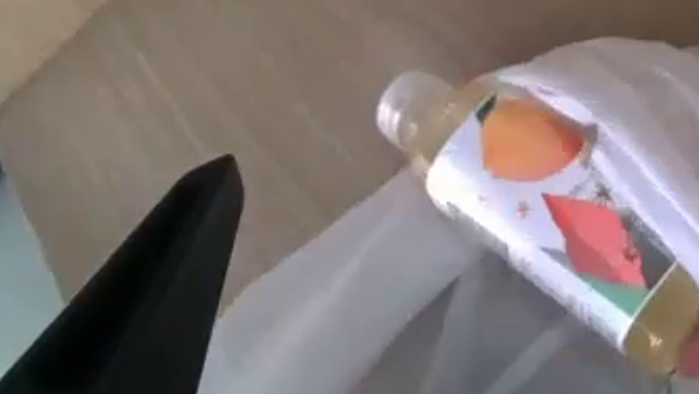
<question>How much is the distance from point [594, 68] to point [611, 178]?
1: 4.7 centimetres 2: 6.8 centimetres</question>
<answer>1</answer>
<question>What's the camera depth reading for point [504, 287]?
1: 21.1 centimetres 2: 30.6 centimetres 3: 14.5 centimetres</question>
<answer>2</answer>
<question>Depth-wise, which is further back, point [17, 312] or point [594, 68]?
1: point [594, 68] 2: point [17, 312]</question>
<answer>2</answer>
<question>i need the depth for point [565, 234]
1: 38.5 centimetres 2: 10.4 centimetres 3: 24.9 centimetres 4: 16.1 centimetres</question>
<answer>3</answer>
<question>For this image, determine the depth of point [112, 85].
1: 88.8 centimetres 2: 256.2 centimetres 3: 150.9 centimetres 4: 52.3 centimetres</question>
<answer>4</answer>
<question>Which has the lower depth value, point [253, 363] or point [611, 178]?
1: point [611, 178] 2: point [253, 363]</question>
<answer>1</answer>
